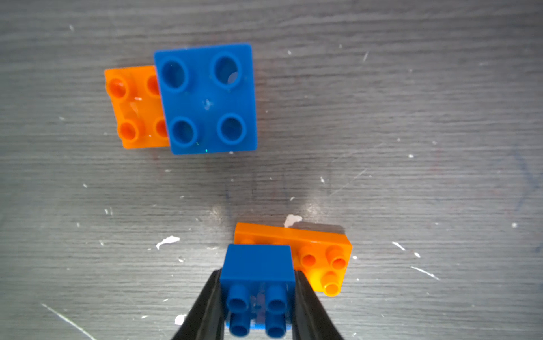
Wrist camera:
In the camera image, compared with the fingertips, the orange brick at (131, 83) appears higher.
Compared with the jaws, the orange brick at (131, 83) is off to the left.
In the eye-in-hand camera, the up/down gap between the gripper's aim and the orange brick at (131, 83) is 8.3 centimeters up.
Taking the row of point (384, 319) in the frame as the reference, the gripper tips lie above it.
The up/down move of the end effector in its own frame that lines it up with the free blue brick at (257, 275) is 1.2 centimeters up.
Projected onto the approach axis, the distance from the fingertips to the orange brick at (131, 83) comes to 1.9 centimeters.
